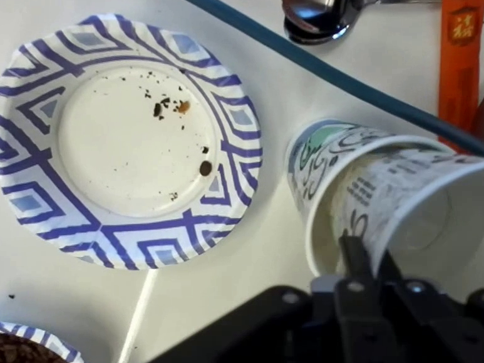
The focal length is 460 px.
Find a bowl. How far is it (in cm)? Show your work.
Location: (123, 129)
Endpoints: (88, 261), (156, 27)
Size in the image = sqrt((156 - 88)^2 + (261 - 27)^2) = 244 px
Real size: about 14.5 cm
Distance = focal length * real size / size in the image = 460 * 14.5 / 244 = 27.3 cm
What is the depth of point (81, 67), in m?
0.26
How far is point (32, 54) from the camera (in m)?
0.23
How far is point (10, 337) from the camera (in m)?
0.34
